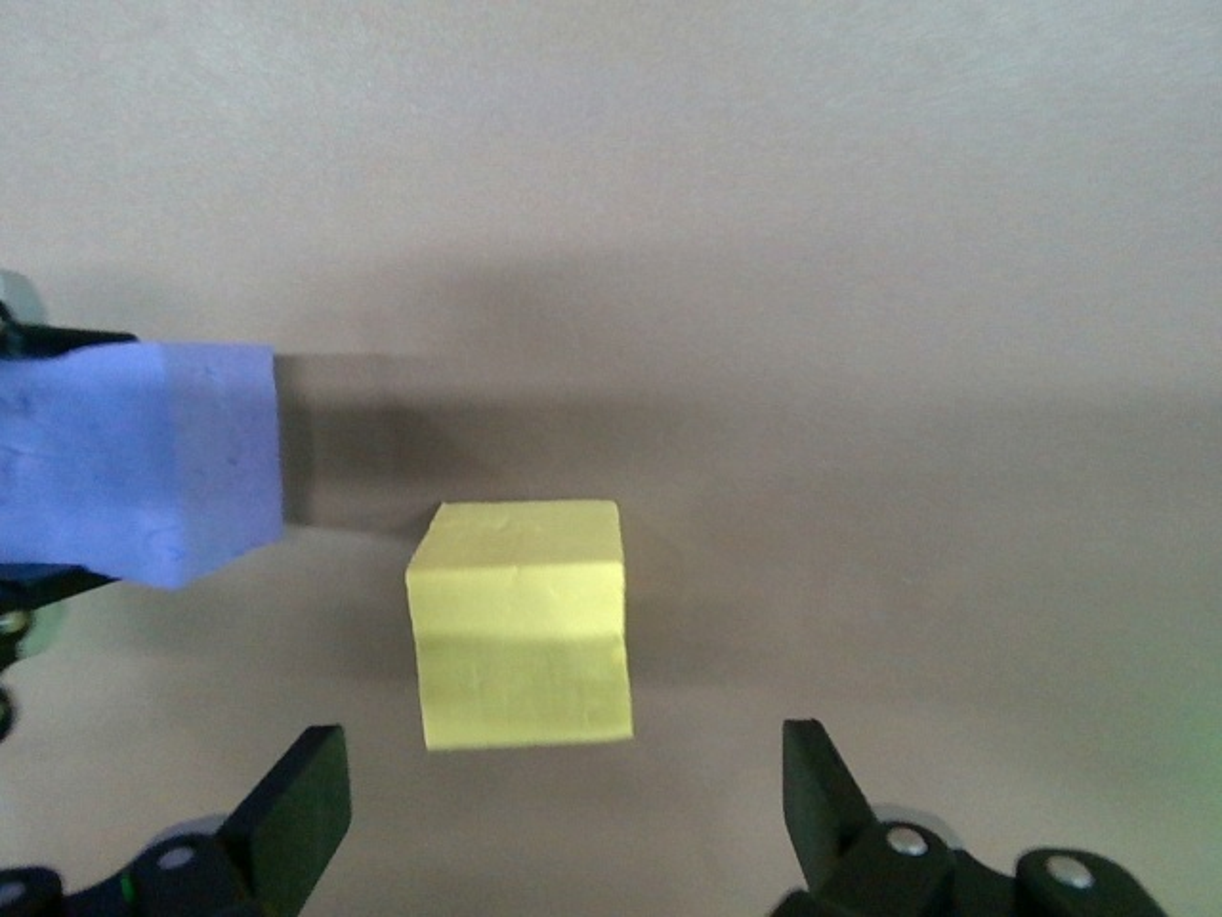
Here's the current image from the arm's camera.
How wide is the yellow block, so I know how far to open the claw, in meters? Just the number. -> 0.054
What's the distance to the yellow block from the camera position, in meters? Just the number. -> 0.189
